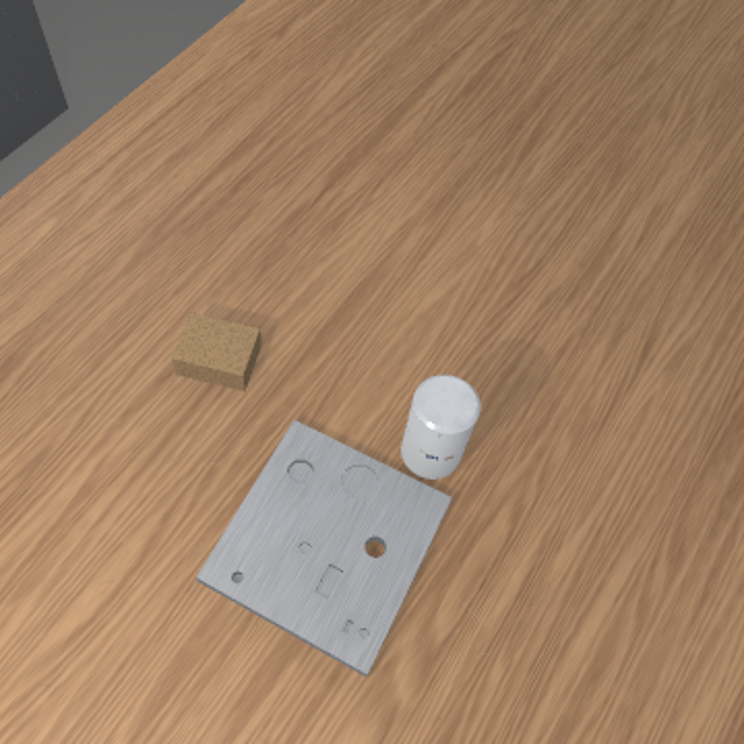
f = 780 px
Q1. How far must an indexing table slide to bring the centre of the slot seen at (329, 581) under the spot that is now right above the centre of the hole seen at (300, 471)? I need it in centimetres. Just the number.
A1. 12

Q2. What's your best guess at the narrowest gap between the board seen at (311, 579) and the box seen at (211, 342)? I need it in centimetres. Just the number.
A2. 7

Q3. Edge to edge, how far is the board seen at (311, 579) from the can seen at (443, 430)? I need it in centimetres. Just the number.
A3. 1

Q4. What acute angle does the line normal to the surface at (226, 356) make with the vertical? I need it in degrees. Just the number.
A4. 0

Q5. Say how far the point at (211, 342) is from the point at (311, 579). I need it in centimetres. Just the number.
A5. 29

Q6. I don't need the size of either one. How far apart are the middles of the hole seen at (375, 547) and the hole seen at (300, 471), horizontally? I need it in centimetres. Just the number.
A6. 11

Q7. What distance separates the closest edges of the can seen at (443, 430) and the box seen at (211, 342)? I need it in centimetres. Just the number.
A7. 19

